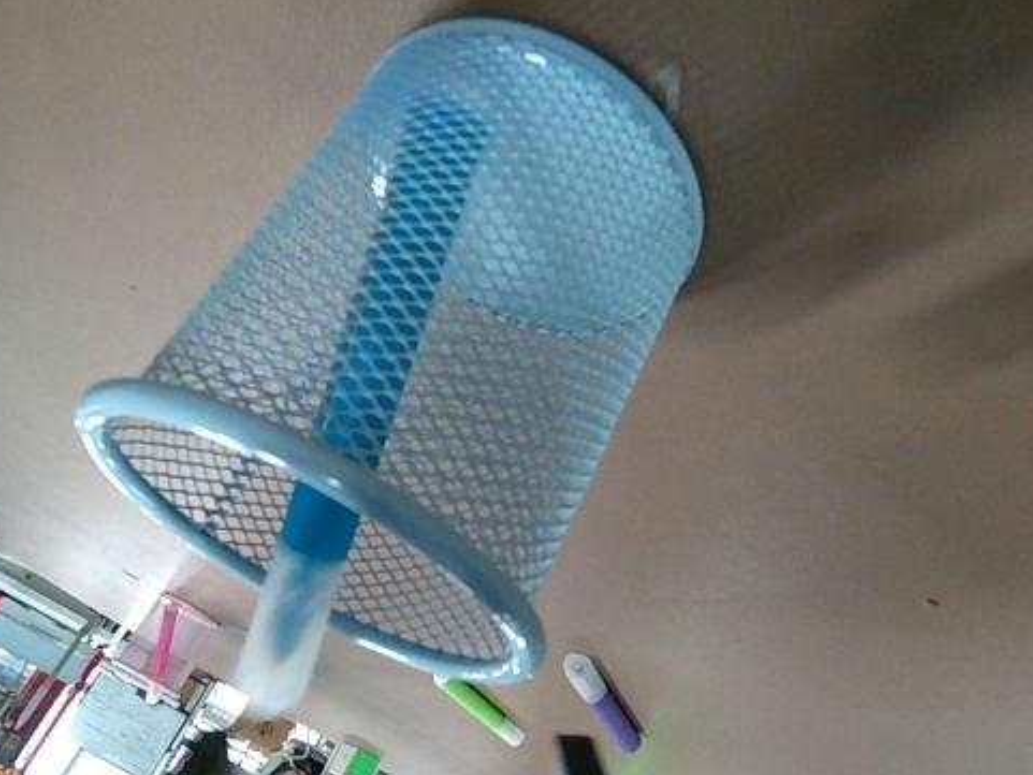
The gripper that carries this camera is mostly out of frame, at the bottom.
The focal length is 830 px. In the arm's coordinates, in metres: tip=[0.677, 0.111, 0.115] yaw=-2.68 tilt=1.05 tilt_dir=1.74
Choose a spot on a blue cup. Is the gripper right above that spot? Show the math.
Blue cup: pixel (514, 275)
Going straight down, the gripper lands at: (447, 675)
Gap right in the image ≈ -0.010 m (measured parallel to the ground, though from here the point appears right of the landing spot)
Gap up in the image ≈ 0.067 m
Image right, in the arm's axes = (cos(yaw), sin(yaw)) = (cos(-2.68), sin(-2.68)) = (-0.895, -0.445)
Image up, in the arm's axes = (-sin(yaw), cos(yaw)) = (0.445, -0.895)
Move = gap right * image right + gap up * image up = -0.010 * (-0.895, -0.445) + 0.067 * (0.445, -0.895) = (0.039, -0.056) m
New position = tip + move = (0.677, 0.111) + (0.039, -0.056) = (0.716, 0.055) m
Distance to move = sqrt(0.039^2 + (-0.056)^2) = 0.068 m
Lined up (within 0.02 m)? 0.068 >= 0.02, so no
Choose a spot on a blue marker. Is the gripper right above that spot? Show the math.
Blue marker: pixel (374, 391)
Going straight down, the gripper lands at: (447, 675)
Gap right in the image ≈ -0.020 m
Gap up in the image ≈ 0.067 m
Image right, in the arm's axes = (cos(yaw), sin(yaw)) = (cos(-2.68), sin(-2.68)) = (-0.895, -0.445)
Image up, in the arm's axes = (-sin(yaw), cos(yaw)) = (0.445, -0.895)
Move = gap right * image right + gap up * image up = -0.020 * (-0.895, -0.445) + 0.067 * (0.445, -0.895) = (0.048, -0.051) m
New position = tip + move = (0.677, 0.111) + (0.048, -0.051) = (0.725, 0.060) m
Distance to move = sqrt(0.048^2 + (-0.051)^2) = 0.070 m
Lined up (within 0.02 m)? 0.070 >= 0.02, so no
